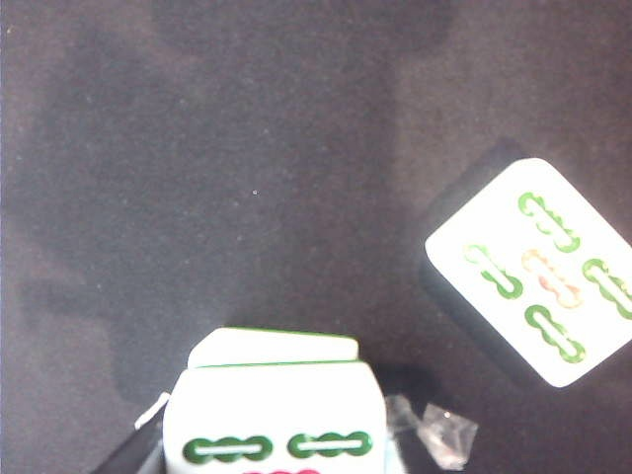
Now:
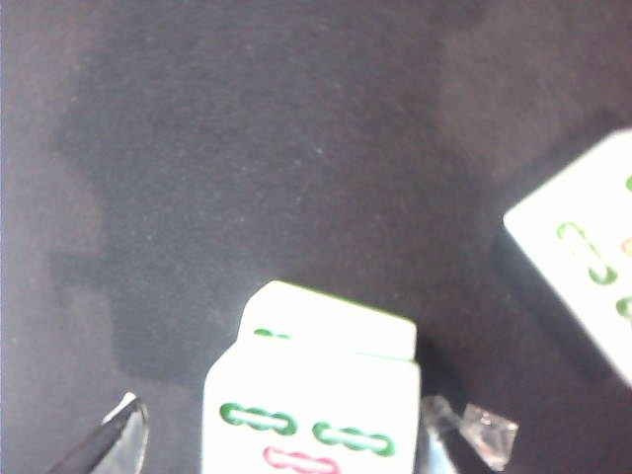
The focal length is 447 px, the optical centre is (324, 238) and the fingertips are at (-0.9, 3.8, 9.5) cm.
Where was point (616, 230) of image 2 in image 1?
[516, 249]
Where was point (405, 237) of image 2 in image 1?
[341, 266]
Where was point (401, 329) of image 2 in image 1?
[346, 346]
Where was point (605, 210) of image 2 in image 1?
[505, 232]
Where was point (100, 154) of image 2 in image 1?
[46, 209]
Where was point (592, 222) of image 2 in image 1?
[495, 243]
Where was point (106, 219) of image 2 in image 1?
[56, 270]
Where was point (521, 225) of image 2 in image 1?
[439, 249]
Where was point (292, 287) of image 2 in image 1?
[240, 330]
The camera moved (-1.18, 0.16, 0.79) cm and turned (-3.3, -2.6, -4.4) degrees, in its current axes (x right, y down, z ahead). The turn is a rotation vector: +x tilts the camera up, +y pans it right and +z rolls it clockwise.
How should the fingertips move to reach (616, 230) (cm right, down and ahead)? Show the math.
Same point in image 1: (516, 249)
Lens distortion: small
Without the rotation = (516, 249) rotated by (3.3, 2.6, 4.4) degrees = (540, 239)
Shift in x = 540 − 616 = -76 px
Pixels from centre = 540 − 324 = 216 px
Depth = (focal length × move right − pixels from centre × move ahead) / shift = (447 × (-1.18) − 216 × 0.79) / (-76) = (-527.46 − 170.64) / (-76) = -698.1 / (-76) = 9.2 cm
Right of the camera = (x − centre x) × depth / focal length = (616 − 324) × 9.2 / 447 = 6.0 cm
Down from the camera = (y − centre y) × depth / focal length = (230 − 238) × 9.2 / 447 = -0.2 cm
Offset = (right, down, depth) − fingertips = (6.0, -0.2, 9.2) − (-0.9, 3.8, 9.5) = (6.9, -4.0, -0.3) cm
Between the fingers? no
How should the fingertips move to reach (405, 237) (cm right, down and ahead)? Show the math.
Same point in image 1: (341, 266)
Lens distortion: small
Without the rotation = (341, 266) rotated by (3.3, 2.6, 4.4) degrees = (360, 242)
Shift in x = 360 − 405 = -45 px
Pixels from centre = 360 − 324 = 36 px
Depth = (focal length × move right − pixels from centre × move ahead) / shift = (447 × (-1.18) − 36 × 0.79) / (-45) = (-527.46 − 28.44) / (-45) = -555.9 / (-45) = 12.4 cm
Right of the camera = (x − centre x) × depth / focal length = (405 − 324) × 12.4 / 447 = 2.2 cm
Down from the camera = (y − centre y) × depth / focal length = (237 − 238) × 12.4 / 447 = 0.0 cm
Offset = (right, down, depth) − fingertips = (2.2, 0.0, 12.4) − (-0.9, 3.8, 9.5) = (3.1, -3.8, 2.9) cm
Between the fingers? no
